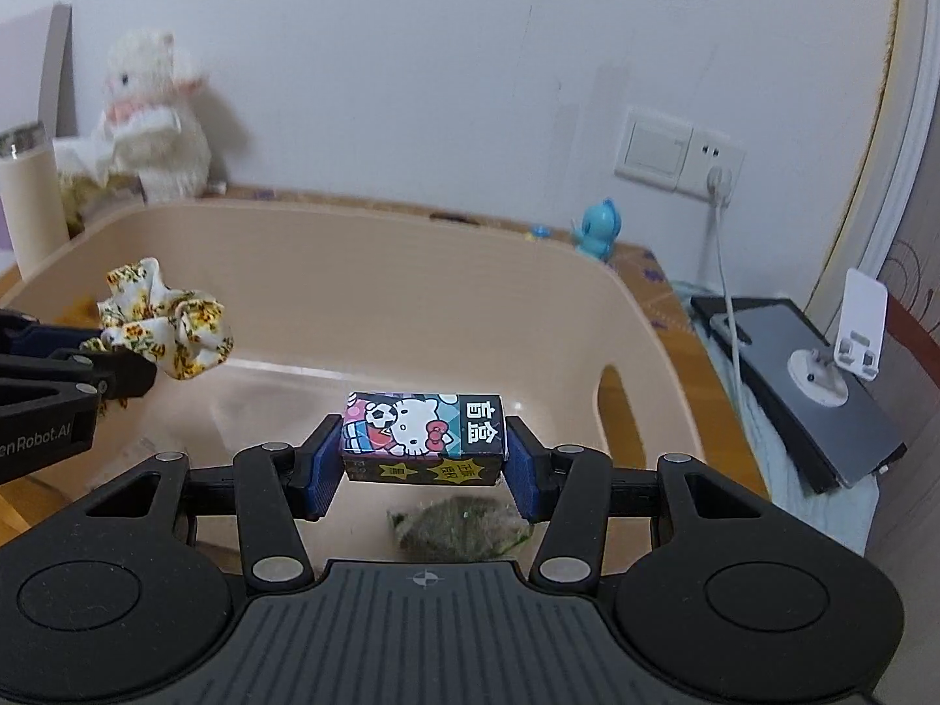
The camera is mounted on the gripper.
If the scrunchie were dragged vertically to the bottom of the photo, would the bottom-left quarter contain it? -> yes
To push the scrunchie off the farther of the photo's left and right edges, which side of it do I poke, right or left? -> left
